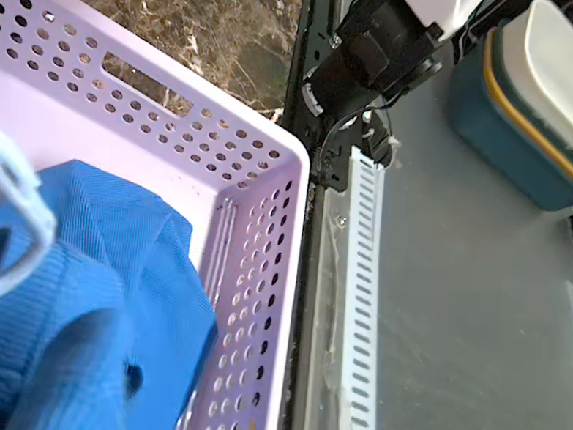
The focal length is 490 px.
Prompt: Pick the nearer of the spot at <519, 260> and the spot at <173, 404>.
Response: spot at <173, 404>

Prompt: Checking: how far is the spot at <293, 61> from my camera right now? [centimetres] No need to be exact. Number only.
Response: 56

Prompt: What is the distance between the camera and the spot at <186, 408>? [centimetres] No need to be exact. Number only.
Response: 32

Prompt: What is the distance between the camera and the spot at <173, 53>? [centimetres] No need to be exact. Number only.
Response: 45

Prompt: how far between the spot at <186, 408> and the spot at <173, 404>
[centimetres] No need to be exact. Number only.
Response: 3

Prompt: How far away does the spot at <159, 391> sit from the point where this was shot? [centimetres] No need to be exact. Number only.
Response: 29

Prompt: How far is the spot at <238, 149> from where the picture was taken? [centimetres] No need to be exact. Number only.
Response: 37

